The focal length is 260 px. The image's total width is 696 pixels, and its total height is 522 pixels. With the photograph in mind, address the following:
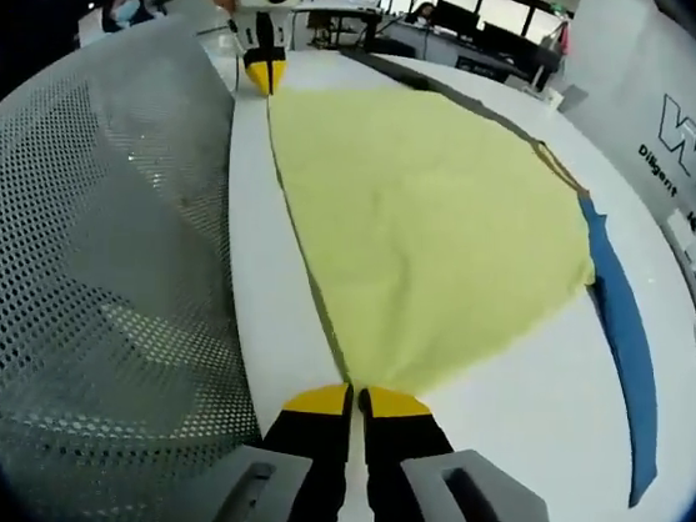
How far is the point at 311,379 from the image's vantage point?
11.9cm

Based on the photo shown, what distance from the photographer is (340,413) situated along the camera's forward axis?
3.31 inches

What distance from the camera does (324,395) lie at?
9.7cm

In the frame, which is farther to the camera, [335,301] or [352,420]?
[335,301]

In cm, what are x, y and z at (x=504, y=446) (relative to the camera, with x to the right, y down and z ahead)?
(8.9, 10.6, 10.3)

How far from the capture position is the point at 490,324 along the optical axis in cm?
14.5

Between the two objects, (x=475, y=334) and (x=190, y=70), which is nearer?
(x=475, y=334)

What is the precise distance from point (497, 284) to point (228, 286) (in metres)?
0.179

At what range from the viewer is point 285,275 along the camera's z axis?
148mm

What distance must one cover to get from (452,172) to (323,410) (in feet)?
0.733

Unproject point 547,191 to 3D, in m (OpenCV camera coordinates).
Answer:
(0.244, -0.086, 0.247)

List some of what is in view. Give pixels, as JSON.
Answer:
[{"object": "blue strip", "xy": [626, 327]}]

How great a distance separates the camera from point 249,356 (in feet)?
0.393

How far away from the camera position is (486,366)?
0.131 meters

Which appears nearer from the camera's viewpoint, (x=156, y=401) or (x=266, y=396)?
(x=156, y=401)

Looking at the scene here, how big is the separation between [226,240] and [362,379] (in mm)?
127

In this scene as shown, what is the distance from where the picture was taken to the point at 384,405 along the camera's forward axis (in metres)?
0.092
